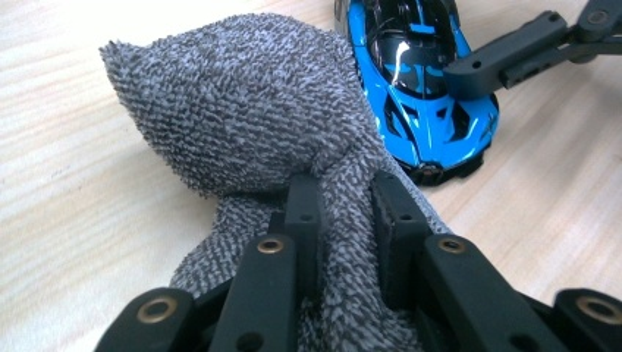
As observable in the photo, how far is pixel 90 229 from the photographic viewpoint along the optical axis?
11.1 centimetres

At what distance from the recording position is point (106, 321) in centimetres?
9.8

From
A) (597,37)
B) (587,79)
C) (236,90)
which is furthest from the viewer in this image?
(587,79)

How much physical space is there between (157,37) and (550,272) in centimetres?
21.2

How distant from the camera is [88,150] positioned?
12.7 cm

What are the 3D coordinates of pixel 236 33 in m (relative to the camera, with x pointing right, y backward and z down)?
(-0.022, -0.093, -0.042)

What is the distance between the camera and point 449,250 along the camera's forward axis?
66 millimetres

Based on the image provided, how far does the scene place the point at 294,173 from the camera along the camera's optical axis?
0.305 ft

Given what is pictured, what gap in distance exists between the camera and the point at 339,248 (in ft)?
0.255

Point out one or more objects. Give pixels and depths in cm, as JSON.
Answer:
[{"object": "grey terry washcloth", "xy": [242, 119], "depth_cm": 8.4}]

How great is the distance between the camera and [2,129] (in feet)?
0.413

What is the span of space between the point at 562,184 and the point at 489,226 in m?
0.053

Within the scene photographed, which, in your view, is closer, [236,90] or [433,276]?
[433,276]

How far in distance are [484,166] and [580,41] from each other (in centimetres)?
6.0

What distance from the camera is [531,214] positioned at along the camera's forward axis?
141 mm

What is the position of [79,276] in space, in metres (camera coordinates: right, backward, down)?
(-0.076, -0.103, 0.033)

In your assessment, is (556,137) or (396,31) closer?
(396,31)
